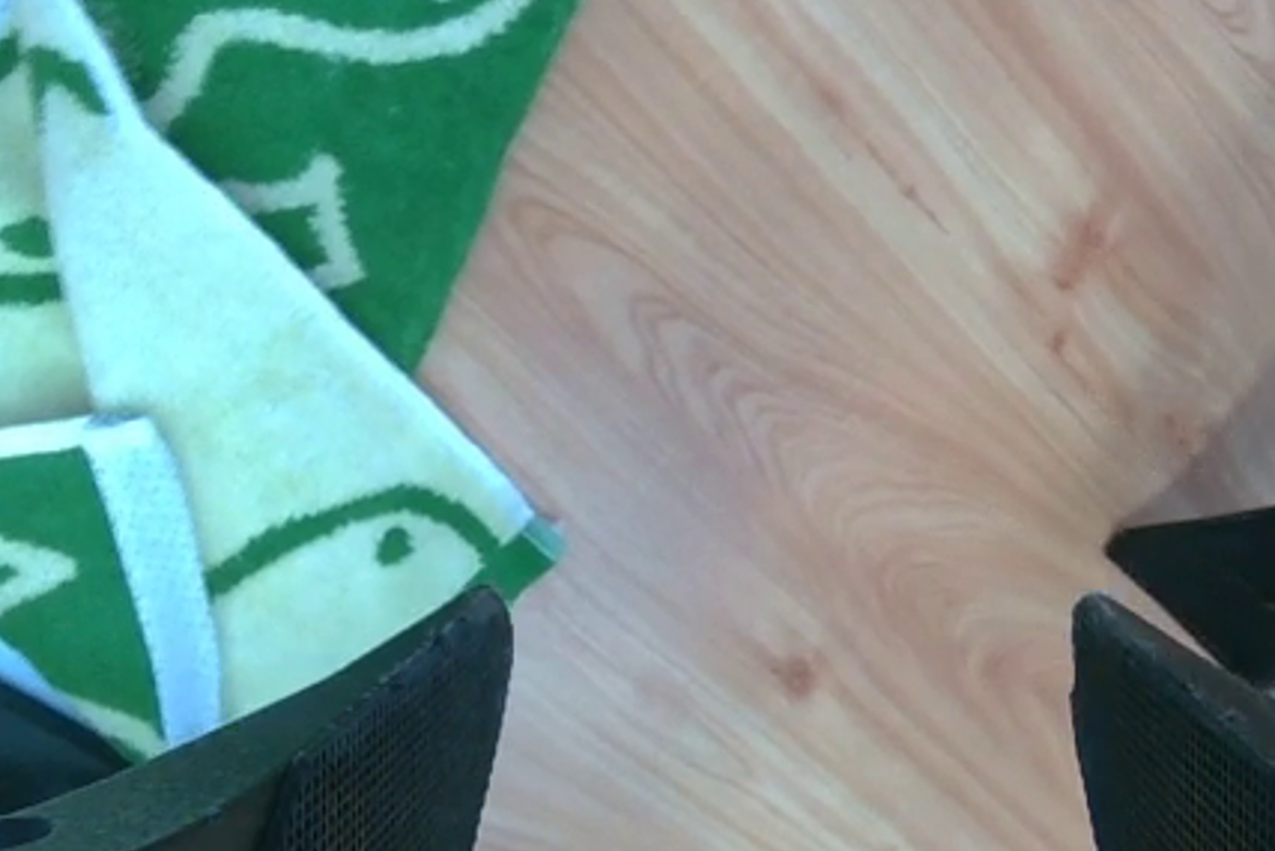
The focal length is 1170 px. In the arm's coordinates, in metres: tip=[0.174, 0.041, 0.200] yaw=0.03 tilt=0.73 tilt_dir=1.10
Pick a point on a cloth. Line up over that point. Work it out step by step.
Cloth: at (123, 407)
Going straight down, the gripper lands at: (516, 376)
Offset right in the image ≈ -0.096 m
Offset up in the image ≈ -0.001 m
Image right, in the arm's axes = (cos(yaw), sin(yaw)) = (cos(0.03), sin(0.03)) = (1.000, 0.030)
Image up, in the arm's axes = (-sin(yaw), cos(yaw)) = (-0.030, 1.000)
Move = offset right × image right + offset up × image up = -0.096 × (1.000, 0.030) + (-0.001) × (-0.030, 1.000) = (-0.096, -0.004) m
Target = tip + move = (0.174, 0.041) + (-0.096, -0.004) = (0.078, 0.037) m
Length of the move = √((-0.096)² + (-0.004)²) = 0.096 m
Lined up already (within 0.02 m)? 0.096 ≥ 0.02, so no
